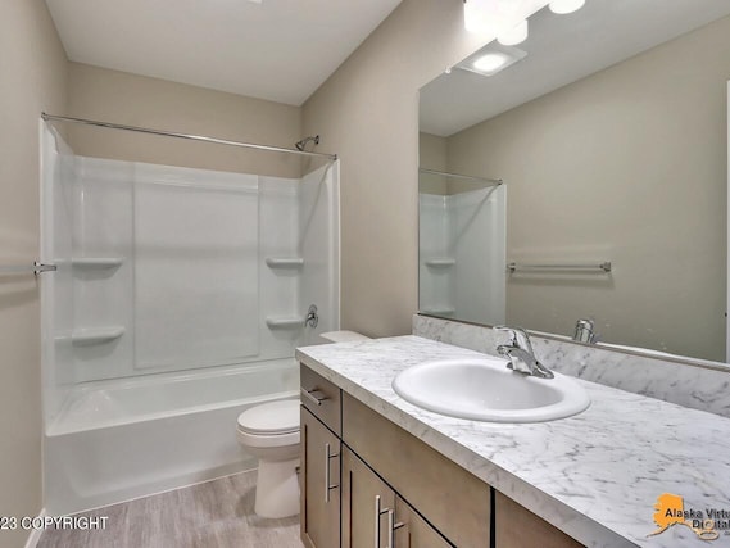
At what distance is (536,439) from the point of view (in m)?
0.71

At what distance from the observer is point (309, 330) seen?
3009mm

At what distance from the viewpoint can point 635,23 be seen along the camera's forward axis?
3.39 ft

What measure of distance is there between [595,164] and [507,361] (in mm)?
662

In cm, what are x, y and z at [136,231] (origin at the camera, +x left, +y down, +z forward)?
(160, -30, 281)

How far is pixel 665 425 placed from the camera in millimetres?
768

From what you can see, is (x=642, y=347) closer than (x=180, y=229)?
Yes

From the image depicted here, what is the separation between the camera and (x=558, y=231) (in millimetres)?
1249

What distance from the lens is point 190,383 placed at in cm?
285

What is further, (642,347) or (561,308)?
(561,308)

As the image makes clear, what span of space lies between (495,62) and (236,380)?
2.65 metres

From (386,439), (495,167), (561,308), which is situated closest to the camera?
(386,439)

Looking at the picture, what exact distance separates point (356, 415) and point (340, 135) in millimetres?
1966

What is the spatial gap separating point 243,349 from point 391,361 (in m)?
2.09

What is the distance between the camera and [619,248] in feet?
3.51

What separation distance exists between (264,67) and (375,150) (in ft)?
3.60

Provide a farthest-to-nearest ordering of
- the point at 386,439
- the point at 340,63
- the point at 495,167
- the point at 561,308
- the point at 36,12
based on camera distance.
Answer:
the point at 340,63 > the point at 36,12 > the point at 495,167 > the point at 561,308 > the point at 386,439

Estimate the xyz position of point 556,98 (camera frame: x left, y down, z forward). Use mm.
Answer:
(-625, -574, 1256)

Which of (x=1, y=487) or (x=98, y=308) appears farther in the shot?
(x=98, y=308)

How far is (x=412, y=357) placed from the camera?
141 centimetres

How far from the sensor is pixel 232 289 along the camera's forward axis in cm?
312

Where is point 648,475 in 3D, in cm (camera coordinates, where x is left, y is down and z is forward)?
(-43, 31, 58)

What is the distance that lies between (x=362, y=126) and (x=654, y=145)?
1621 mm
